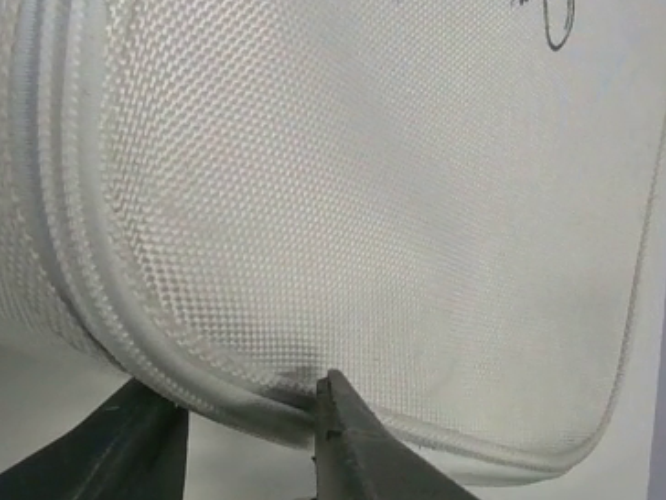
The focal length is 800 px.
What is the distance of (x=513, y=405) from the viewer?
21.5cm

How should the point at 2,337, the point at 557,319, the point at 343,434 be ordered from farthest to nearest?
the point at 557,319 > the point at 2,337 > the point at 343,434

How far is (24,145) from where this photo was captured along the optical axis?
10.7 cm

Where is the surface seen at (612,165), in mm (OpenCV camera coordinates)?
(87, -26, 257)

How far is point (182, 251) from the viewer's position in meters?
0.123

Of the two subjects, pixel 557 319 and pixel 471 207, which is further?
pixel 557 319

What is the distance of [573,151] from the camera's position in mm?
236

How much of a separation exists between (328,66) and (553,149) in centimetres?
9.9

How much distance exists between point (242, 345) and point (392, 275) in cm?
4.4

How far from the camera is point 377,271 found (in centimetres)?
16.2

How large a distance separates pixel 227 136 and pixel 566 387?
0.154 meters

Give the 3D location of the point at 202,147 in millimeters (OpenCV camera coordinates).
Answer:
(-21, -16, 124)

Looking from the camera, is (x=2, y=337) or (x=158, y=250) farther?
(x=2, y=337)

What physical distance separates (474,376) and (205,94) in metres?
0.107

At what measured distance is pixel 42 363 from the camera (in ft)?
0.656

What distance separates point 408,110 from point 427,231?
0.027 metres

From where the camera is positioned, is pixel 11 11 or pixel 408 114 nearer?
pixel 11 11

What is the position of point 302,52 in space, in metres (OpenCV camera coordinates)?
(-0.006, -0.034, 0.141)

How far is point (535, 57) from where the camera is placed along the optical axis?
8.38 inches

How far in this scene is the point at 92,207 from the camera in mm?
109

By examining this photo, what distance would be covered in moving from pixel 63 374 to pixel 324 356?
9.0 cm

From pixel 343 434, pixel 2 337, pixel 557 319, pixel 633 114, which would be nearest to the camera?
pixel 343 434

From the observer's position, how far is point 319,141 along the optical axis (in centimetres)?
14.6
